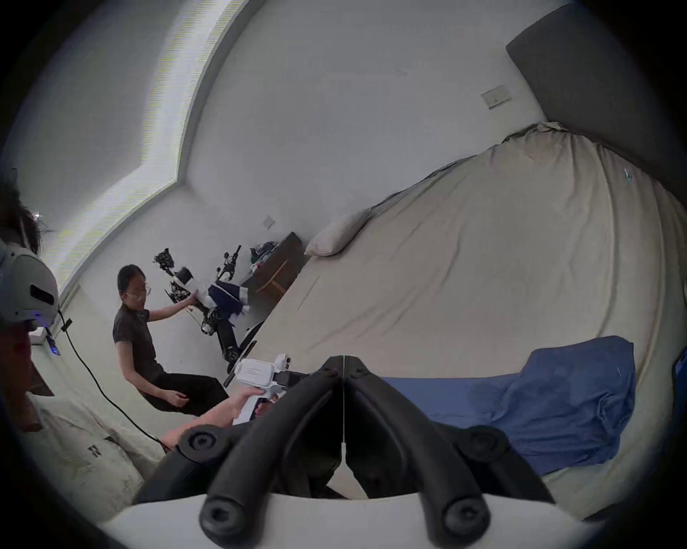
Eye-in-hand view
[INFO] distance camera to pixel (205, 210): 217 centimeters.
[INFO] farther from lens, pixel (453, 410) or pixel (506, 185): Pixel (506, 185).
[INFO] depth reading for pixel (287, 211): 182 centimeters.
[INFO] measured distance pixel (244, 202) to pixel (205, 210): 75 centimeters.
